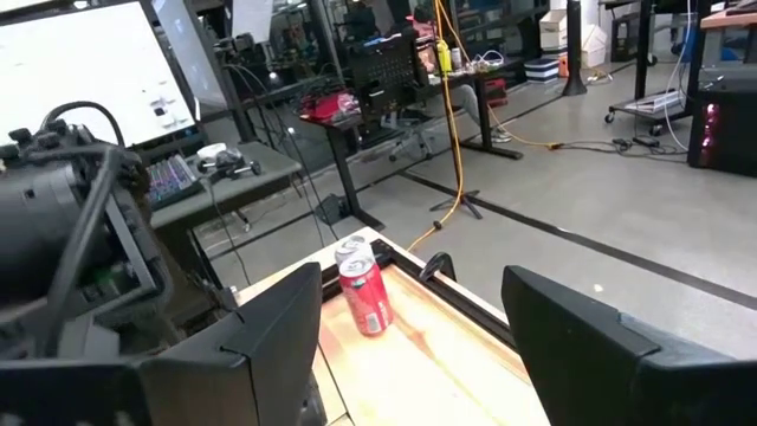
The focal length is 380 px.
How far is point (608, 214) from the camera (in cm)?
224.7
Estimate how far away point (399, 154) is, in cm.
386.3
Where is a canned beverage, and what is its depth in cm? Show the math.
Pixel: (361, 282)
Endpoints: (353, 256), (378, 332)
Span in pixels = sqrt((378 - 353)^2 + (332 - 256)^2) = 80 px
True span ≈ 13.1 cm
Distance = focal length * true span / span in pixels = 380 * 13.1 / 80 = 62.2 cm
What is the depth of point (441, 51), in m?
2.81
